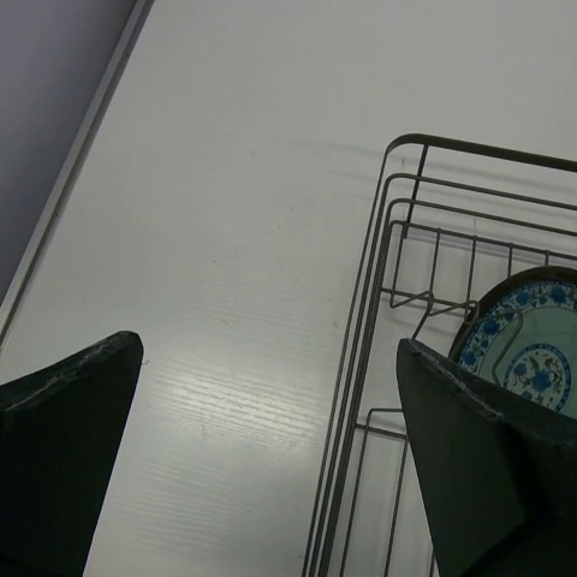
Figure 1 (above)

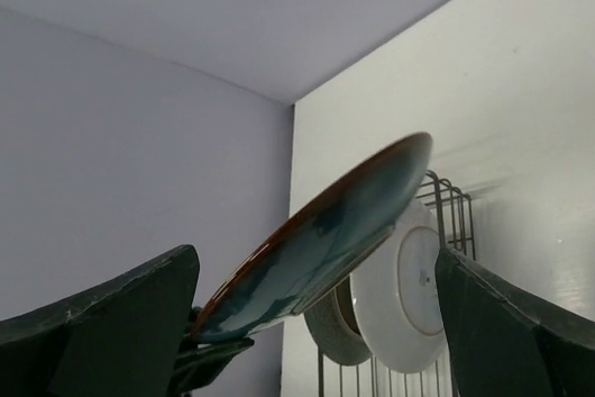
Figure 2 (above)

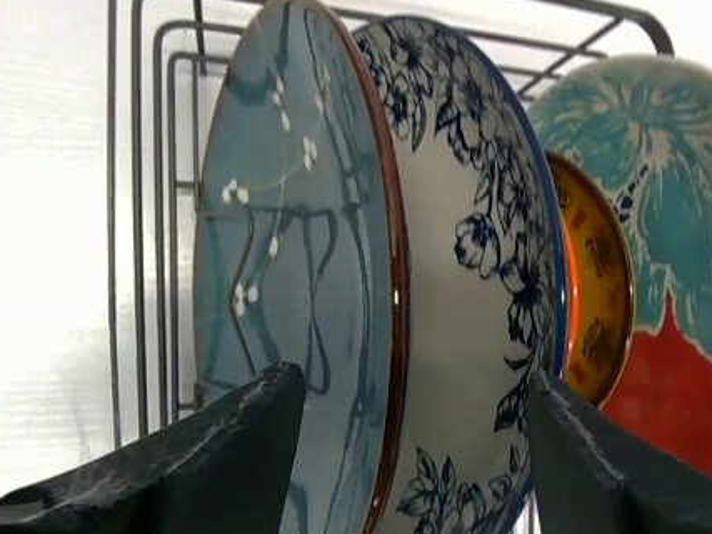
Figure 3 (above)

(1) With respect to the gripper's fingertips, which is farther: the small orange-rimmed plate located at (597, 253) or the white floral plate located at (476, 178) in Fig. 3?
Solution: the small orange-rimmed plate
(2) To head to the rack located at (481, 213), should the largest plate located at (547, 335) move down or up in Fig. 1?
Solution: up
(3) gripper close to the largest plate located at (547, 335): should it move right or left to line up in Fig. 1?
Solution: right
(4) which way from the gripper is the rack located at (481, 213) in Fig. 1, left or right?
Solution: right
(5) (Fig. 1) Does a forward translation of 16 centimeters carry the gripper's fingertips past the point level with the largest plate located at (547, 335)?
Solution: yes
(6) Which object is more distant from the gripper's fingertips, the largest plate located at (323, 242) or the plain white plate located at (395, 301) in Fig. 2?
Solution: the plain white plate
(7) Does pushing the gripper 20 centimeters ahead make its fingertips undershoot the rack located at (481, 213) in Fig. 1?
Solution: yes
